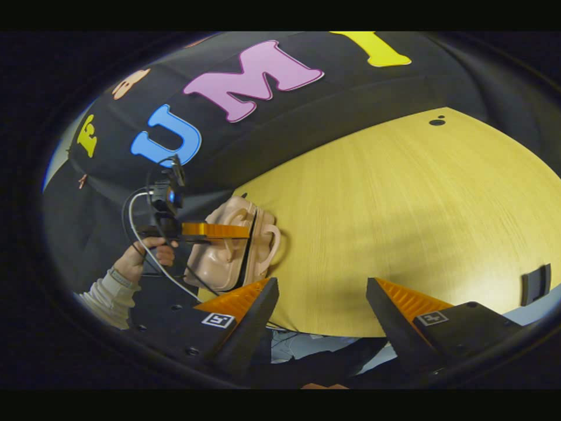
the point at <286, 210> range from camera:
53.7 centimeters
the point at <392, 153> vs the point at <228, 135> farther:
the point at <228, 135>
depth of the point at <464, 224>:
16.6 centimeters
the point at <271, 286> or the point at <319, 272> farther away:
the point at <319, 272>
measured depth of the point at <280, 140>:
63.3 centimeters
